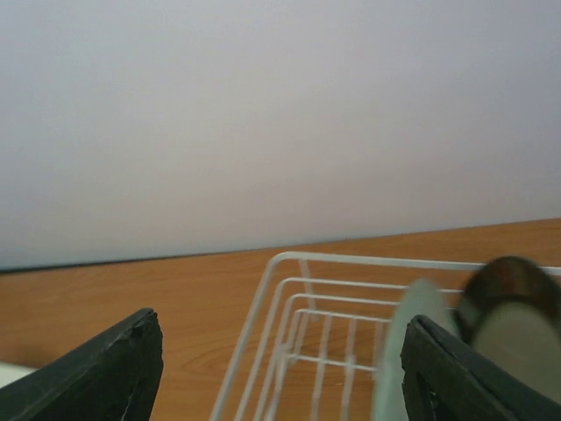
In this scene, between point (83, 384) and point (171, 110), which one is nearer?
point (83, 384)

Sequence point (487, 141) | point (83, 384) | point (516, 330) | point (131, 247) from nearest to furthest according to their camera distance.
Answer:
point (83, 384) < point (516, 330) < point (487, 141) < point (131, 247)

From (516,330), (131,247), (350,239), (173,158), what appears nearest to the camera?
(516,330)

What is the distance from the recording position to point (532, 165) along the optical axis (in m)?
0.447

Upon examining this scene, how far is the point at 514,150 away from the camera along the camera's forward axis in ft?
1.427

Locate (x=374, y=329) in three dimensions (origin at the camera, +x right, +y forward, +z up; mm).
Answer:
(119, 429, -151)

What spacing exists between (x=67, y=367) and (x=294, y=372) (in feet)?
1.275

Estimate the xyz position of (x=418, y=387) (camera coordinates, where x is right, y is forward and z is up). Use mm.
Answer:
(36, 88, -46)

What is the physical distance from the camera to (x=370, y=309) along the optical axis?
452 mm

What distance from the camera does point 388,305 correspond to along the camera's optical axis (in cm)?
45.0

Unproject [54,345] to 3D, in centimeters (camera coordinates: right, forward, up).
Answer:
(-34.1, 51.4, -20.6)

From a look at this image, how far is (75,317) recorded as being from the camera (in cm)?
55.0

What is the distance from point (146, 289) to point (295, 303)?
25.4 cm

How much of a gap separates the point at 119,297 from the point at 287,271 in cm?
28.1

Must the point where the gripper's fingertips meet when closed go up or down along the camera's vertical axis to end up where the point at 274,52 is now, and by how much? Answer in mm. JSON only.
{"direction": "up", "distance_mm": 207}

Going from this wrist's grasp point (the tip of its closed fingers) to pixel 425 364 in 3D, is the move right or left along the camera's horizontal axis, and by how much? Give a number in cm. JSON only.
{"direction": "right", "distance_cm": 3.4}

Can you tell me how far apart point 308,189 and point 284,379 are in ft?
0.834

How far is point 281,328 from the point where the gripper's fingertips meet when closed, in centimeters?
38.2

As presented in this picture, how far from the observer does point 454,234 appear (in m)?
0.520

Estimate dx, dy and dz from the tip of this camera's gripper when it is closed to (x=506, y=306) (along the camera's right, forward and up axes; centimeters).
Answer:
(17.8, 17.4, -4.5)

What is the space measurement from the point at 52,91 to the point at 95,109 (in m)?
0.055

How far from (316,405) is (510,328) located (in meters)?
0.216

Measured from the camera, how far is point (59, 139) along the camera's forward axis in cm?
48.7

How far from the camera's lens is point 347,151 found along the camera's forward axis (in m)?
0.457

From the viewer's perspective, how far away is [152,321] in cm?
9.2

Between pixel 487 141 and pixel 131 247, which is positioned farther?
pixel 131 247

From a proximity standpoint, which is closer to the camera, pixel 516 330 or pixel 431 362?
pixel 431 362
